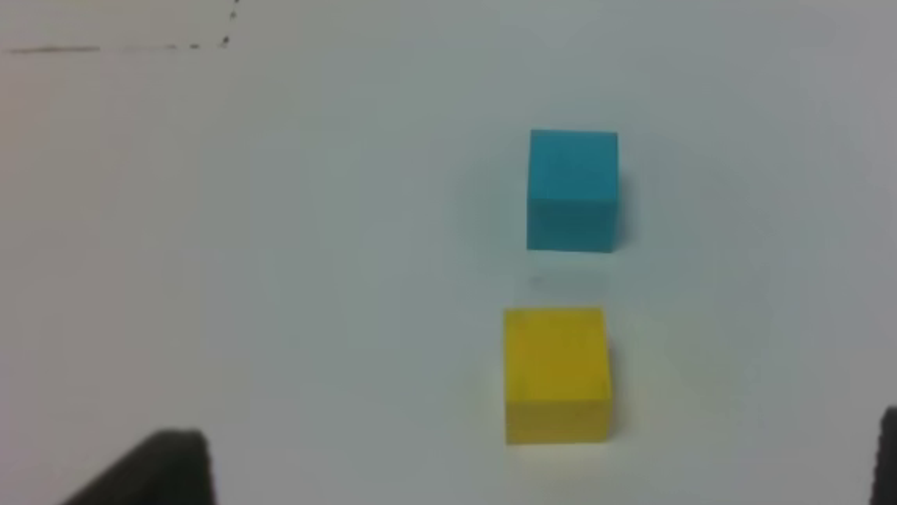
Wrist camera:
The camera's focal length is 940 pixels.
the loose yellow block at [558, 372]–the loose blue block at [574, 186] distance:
90 millimetres
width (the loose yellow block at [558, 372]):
40 millimetres
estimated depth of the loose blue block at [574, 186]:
410 millimetres
